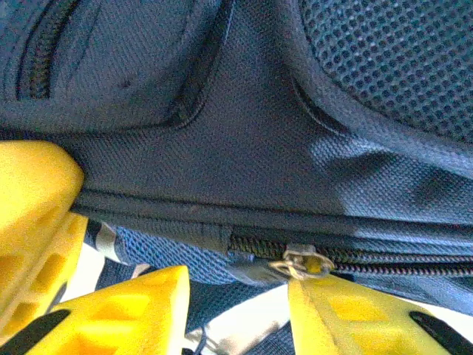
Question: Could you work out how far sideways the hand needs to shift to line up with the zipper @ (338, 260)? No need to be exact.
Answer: Right: 0.03 m.

